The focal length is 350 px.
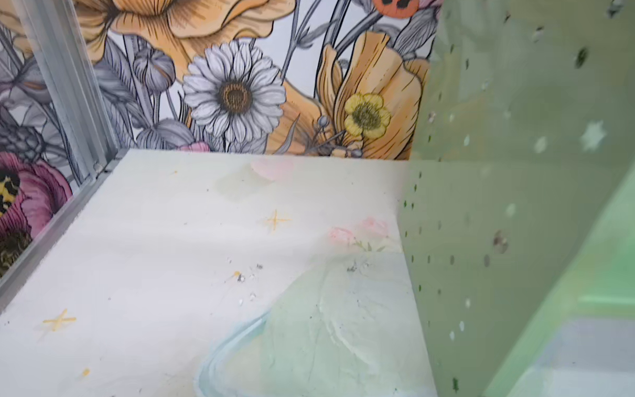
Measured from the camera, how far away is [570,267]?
0.120 metres

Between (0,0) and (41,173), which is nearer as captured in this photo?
(0,0)

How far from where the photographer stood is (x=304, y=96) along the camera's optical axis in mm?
444

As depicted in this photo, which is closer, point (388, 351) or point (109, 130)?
point (388, 351)

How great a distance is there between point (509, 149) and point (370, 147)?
317 mm

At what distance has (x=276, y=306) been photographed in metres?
0.260

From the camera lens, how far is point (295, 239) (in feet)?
1.045

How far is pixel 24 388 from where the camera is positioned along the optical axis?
0.663 ft

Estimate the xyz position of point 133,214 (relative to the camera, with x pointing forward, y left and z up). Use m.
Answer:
(0.335, 0.180, -0.015)

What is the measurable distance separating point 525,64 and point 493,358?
121 mm

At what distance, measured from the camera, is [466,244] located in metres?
0.194

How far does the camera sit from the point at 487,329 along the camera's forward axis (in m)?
0.166

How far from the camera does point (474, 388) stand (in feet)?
0.567

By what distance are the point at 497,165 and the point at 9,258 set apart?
421 mm

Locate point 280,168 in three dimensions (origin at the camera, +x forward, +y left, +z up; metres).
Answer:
(0.409, 0.044, 0.031)

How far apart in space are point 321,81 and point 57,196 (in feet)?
1.087

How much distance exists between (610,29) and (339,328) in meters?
0.203

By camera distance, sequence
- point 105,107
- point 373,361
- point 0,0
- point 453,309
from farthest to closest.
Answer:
point 105,107 > point 0,0 > point 373,361 > point 453,309

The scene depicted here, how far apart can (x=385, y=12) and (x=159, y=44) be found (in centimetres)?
25.8

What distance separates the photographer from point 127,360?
220mm

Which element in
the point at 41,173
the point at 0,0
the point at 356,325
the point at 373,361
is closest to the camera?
the point at 373,361

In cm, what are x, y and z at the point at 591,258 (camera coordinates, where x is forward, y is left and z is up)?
(11.7, -8.8, -1.9)

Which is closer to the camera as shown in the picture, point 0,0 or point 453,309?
point 453,309
